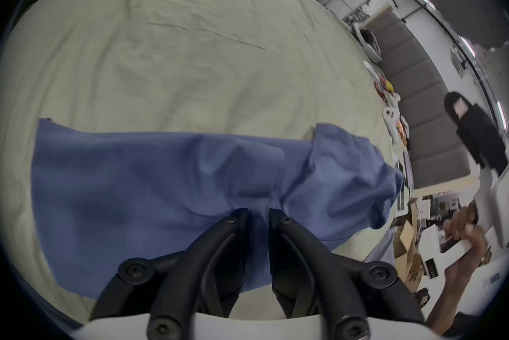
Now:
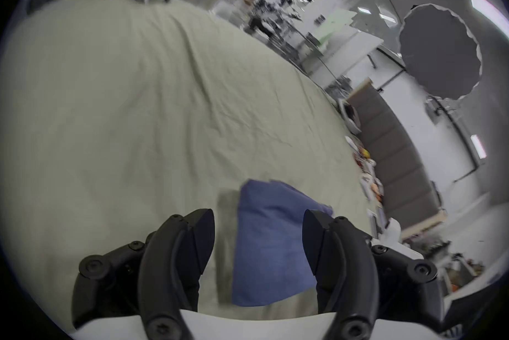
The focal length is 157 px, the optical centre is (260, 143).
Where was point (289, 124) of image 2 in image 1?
[269, 27]
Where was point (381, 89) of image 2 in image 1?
[403, 20]
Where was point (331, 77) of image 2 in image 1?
[346, 8]
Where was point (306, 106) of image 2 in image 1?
[304, 17]
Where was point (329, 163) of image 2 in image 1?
[336, 81]
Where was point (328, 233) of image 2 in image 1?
on the gripper
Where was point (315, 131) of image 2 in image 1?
[315, 42]
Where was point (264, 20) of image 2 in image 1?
out of view
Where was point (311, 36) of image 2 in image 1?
out of view
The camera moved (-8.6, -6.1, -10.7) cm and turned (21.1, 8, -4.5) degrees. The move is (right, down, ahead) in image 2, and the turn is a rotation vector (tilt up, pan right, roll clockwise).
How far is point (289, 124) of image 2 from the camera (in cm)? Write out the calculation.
In image 1: (269, 27)
Lens distortion: too large to triangulate
Depth ≈ 40.5 cm
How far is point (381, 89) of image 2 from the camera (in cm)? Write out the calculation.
In image 1: (403, 20)
Lens distortion: too large to triangulate
Depth ≈ 128.7 cm
